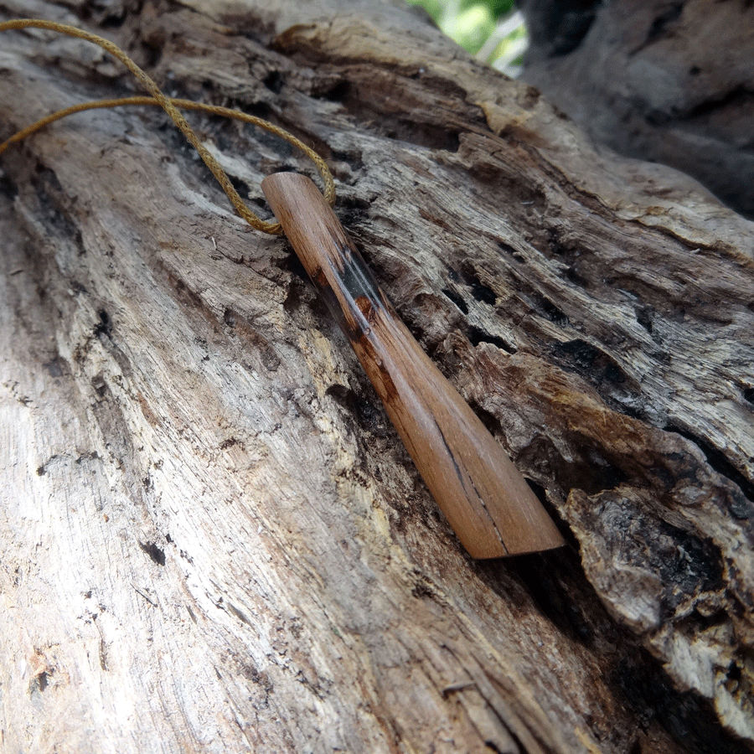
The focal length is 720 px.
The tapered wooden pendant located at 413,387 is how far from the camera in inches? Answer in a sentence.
Seen from the camera, the tapered wooden pendant located at 413,387 lies at a depth of 3.9 in.

